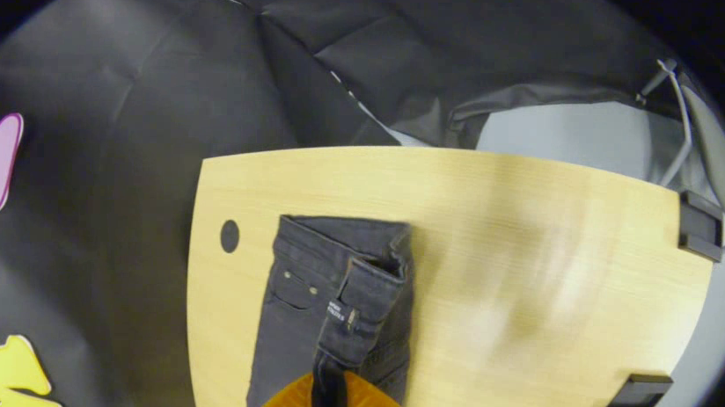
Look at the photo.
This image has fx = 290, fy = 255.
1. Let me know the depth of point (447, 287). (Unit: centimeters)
about 24 centimeters
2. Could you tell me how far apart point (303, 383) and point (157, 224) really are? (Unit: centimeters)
about 35 centimeters
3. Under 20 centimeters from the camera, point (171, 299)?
no
